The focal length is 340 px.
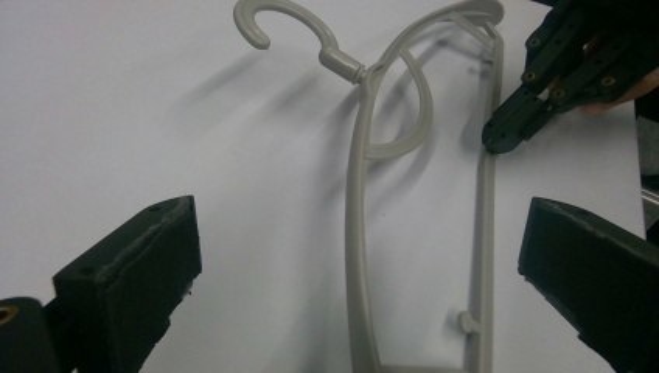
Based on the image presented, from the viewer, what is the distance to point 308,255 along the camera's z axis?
0.577 ft

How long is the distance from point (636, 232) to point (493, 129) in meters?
0.109

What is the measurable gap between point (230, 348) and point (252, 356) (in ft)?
0.033

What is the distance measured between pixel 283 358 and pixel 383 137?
152 mm

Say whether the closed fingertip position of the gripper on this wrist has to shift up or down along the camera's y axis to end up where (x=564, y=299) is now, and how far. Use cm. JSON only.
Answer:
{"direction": "down", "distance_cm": 1.9}

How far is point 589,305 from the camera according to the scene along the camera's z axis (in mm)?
74

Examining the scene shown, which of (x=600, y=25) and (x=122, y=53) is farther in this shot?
(x=122, y=53)

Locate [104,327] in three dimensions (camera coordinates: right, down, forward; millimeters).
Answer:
(-39, 24, 57)

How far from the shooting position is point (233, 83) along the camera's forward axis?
0.827ft

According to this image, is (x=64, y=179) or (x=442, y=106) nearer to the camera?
(x=64, y=179)

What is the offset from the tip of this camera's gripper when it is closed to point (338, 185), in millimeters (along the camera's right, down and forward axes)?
(-5, -8, 92)

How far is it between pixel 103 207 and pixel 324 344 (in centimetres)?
13.5

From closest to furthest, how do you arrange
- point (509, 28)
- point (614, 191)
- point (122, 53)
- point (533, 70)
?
point (533, 70), point (614, 191), point (122, 53), point (509, 28)

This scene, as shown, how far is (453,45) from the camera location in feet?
1.051

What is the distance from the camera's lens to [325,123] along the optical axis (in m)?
0.237

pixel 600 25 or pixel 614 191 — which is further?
pixel 614 191

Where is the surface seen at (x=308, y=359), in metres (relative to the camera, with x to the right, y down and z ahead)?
(-0.009, 0.075, 0.146)

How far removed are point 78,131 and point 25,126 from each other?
0.031 meters

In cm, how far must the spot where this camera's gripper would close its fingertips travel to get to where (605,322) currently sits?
6.8

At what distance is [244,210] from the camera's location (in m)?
0.187

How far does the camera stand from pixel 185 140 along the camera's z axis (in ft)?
0.700

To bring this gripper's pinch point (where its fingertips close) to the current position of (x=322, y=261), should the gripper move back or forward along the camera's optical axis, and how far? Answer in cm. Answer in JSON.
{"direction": "forward", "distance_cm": 6.1}

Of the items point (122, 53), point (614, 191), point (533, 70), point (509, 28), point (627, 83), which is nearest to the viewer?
point (627, 83)

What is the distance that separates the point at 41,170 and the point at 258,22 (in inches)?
8.21

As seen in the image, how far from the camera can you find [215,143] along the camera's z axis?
215 millimetres

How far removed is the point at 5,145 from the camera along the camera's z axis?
0.641ft

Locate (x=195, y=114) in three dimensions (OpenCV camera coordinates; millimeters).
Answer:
(-91, -49, 228)
